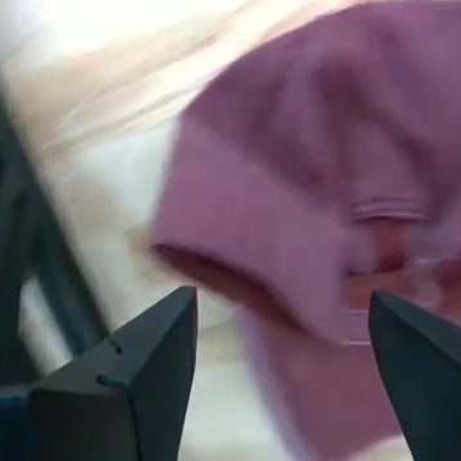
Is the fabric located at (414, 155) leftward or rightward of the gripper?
Easy: right.

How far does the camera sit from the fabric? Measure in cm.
Roughly 17.8 cm from the viewpoint.

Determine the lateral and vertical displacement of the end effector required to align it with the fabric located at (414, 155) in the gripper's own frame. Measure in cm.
Move the gripper 6.0 cm right and 2.6 cm up.

